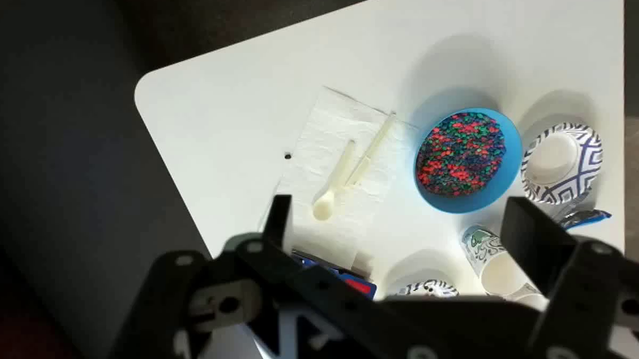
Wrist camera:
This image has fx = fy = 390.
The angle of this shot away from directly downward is 24°.
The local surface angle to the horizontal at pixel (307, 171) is 0°.
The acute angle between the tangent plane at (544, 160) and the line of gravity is 90°.
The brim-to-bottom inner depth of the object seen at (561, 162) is 3.4 cm.
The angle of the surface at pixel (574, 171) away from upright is 47°.
